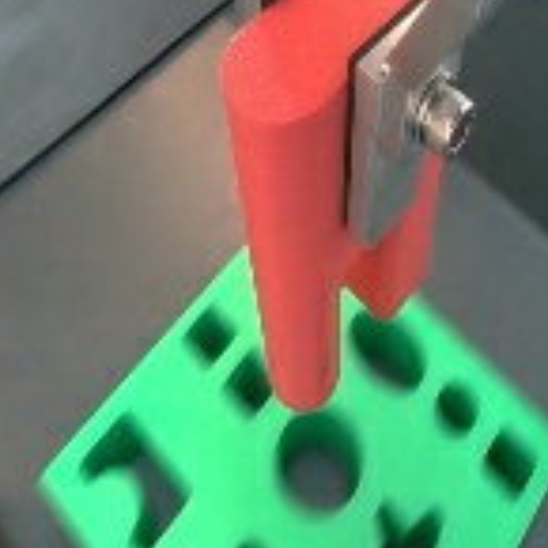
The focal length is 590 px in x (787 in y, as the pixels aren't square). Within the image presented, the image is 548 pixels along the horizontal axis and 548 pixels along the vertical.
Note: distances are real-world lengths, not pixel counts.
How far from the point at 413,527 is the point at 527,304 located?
0.19m

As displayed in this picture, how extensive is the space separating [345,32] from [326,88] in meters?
0.01

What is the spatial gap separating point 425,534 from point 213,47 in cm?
39.6

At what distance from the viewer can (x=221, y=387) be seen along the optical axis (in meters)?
0.38

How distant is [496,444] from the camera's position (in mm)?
372

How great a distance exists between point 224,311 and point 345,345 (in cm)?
8.3

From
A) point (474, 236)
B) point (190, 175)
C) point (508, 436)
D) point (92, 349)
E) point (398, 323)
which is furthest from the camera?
point (190, 175)

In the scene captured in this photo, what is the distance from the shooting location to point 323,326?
0.537ft

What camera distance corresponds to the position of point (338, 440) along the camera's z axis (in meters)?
0.39

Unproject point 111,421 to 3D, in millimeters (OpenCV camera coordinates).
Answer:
(-100, 69, 371)

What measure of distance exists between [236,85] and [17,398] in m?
0.37

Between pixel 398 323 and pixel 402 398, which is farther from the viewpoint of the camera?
pixel 398 323

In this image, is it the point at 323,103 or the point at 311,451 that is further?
the point at 311,451

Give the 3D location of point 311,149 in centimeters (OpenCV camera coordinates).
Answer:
(0.8, -1.9, 11.9)

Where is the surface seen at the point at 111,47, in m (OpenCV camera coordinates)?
(-0.149, -0.157, 0.552)

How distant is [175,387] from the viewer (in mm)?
379

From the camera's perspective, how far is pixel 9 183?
1.699 ft

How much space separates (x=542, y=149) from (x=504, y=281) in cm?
8.4

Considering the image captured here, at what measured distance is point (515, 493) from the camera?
0.37 m

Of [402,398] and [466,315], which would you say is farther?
[466,315]

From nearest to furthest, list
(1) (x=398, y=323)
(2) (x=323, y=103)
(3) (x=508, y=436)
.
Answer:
1. (2) (x=323, y=103)
2. (3) (x=508, y=436)
3. (1) (x=398, y=323)

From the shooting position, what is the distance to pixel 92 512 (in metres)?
0.35

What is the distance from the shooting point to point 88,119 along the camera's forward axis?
21.54 inches
